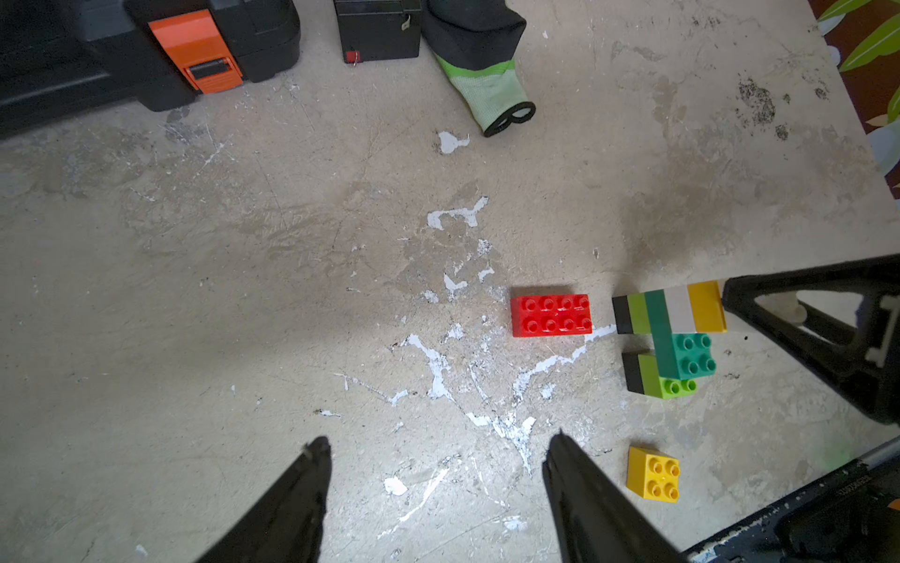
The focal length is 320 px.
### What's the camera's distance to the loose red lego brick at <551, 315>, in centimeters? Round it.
26

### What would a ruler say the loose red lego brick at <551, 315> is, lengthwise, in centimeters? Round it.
7

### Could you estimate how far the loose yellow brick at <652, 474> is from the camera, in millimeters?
256

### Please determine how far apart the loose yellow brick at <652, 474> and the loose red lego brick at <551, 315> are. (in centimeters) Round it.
14

